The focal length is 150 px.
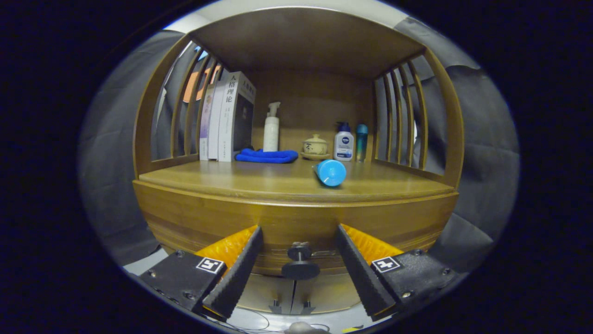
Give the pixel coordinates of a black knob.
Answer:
[300, 262]

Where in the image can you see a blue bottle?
(330, 172)

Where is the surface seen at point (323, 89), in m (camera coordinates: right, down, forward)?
(0.080, -0.322, 0.451)

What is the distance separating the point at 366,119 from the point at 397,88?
0.624 feet

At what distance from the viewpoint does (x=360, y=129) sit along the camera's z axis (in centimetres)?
45.8

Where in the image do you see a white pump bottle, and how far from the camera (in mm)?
(271, 127), 423 mm

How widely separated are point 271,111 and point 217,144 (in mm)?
210

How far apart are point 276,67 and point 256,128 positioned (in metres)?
0.27

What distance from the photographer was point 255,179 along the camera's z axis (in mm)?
187

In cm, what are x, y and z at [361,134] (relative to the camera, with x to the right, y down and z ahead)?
(20.4, -13.4, 46.0)

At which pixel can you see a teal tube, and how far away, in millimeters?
(362,141), 470 millimeters

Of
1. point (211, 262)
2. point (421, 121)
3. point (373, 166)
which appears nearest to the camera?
point (211, 262)

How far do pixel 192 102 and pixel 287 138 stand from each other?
328mm

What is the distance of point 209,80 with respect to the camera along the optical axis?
281 millimetres

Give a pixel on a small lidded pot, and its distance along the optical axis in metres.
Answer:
(315, 146), 0.412 metres

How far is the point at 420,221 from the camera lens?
0.474 ft

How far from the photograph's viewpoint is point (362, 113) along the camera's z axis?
470mm

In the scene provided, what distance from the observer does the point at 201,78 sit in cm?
24.5

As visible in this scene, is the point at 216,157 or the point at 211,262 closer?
the point at 211,262

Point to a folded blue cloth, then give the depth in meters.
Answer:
(267, 156), 0.349 meters

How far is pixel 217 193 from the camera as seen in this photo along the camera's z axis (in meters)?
0.14

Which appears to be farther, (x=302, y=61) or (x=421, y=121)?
(x=302, y=61)

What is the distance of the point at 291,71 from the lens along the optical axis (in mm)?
429
